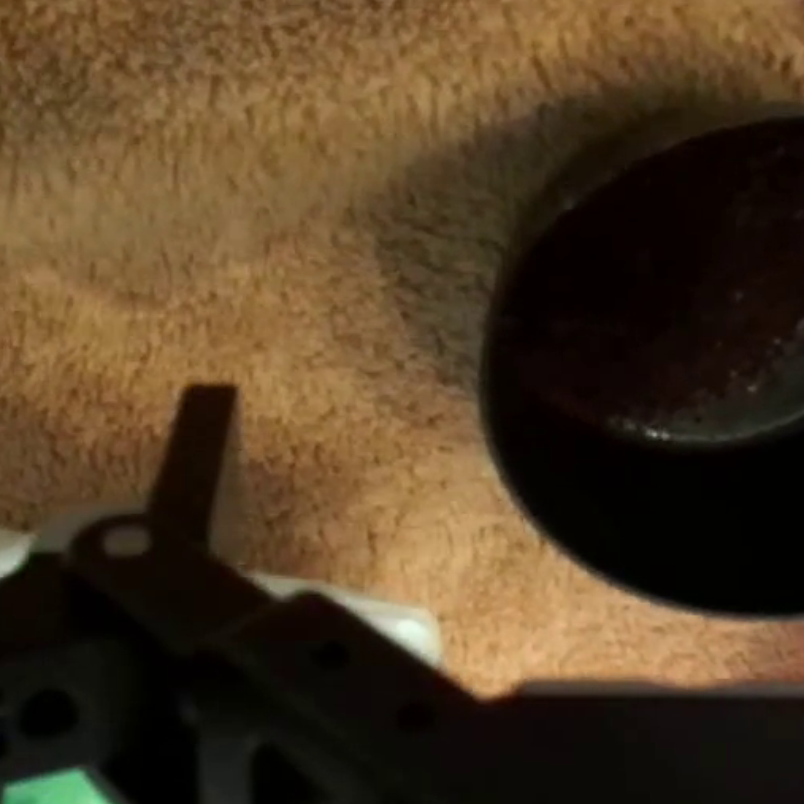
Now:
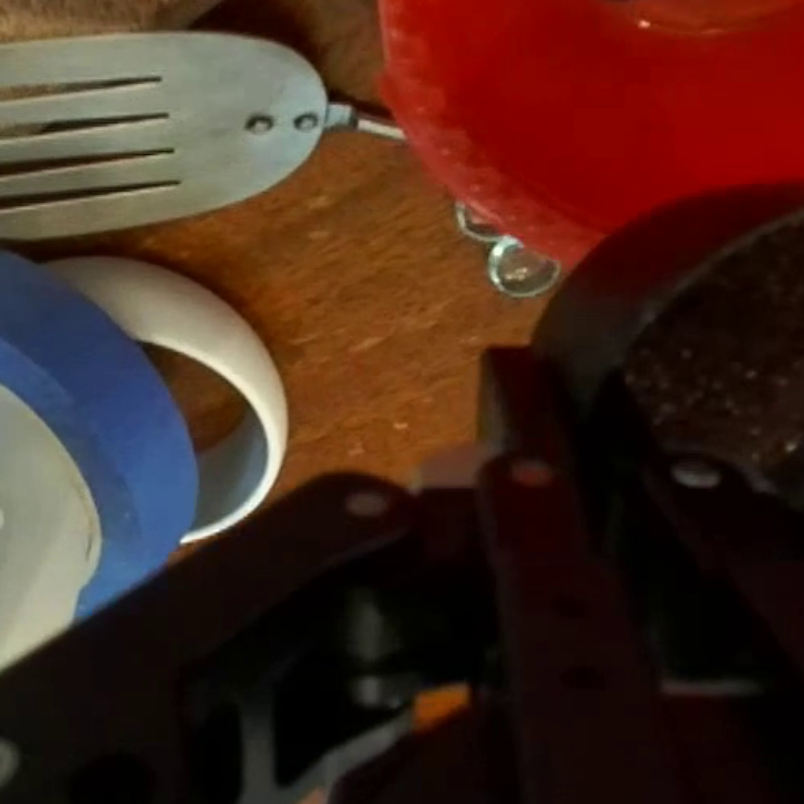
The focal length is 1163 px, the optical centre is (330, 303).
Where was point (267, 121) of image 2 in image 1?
out of view
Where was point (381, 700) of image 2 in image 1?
on the gripper
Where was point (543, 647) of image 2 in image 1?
on the gripper
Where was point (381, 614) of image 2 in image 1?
on the gripper
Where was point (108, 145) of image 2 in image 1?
out of view
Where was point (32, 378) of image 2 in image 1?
out of view
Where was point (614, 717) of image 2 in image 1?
on the gripper
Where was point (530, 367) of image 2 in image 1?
on the gripper
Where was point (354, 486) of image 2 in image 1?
on the gripper
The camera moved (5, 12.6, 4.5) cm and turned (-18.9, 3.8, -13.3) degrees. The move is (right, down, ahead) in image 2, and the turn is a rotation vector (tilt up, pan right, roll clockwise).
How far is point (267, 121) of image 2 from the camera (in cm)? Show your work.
Match in image 1: out of view, so can't triangulate
Estimated depth ≈ 26.1 cm
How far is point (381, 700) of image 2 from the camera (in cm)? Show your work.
Match in image 1: it moves with the camera, so can't triangulate
Estimated depth ≈ 12.3 cm
